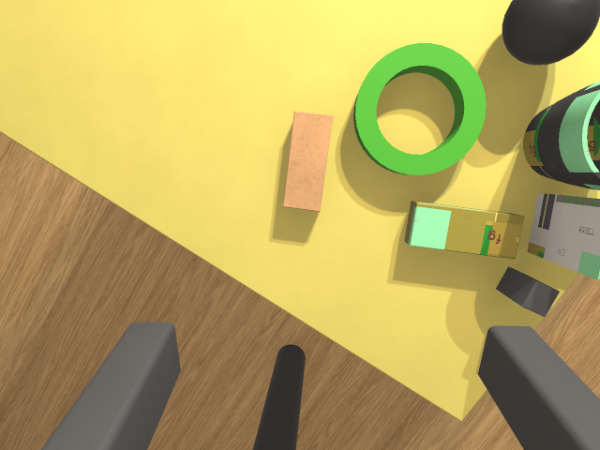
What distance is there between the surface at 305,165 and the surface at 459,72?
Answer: 0.16 meters
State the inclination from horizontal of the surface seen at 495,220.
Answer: 0 degrees
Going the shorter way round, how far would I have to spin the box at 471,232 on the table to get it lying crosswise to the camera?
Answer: 7 degrees
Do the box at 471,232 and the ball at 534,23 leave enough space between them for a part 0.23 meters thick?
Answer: no
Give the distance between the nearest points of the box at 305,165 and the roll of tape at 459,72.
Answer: 0.02 meters
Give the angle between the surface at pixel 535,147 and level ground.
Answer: 83 degrees
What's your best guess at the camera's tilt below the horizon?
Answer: 81 degrees
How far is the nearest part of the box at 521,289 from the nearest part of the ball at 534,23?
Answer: 0.18 meters
